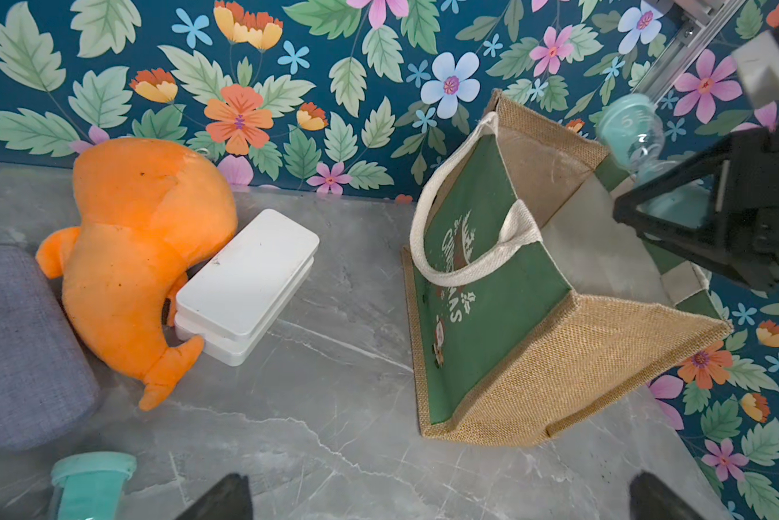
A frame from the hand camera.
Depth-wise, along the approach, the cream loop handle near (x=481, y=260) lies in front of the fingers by 21.5 centimetres.
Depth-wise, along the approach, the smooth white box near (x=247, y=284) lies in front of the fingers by 24.6 centimetres.
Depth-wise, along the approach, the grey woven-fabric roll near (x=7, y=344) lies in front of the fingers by 15.0 centimetres.
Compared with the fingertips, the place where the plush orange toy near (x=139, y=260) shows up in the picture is higher.
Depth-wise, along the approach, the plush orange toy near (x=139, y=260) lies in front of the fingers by 21.9 centimetres.
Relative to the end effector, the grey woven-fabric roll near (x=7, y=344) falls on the left.
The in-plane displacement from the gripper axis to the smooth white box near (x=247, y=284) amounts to 18.0 centimetres left and 8.0 centimetres down.
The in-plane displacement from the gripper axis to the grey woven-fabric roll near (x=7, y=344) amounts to 29.6 centimetres left and 7.1 centimetres down.
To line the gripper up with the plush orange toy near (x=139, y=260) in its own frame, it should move 24.6 centimetres left and 4.4 centimetres down.
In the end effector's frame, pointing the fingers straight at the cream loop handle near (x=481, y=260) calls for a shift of 2.7 centimetres right and 4.2 centimetres down.
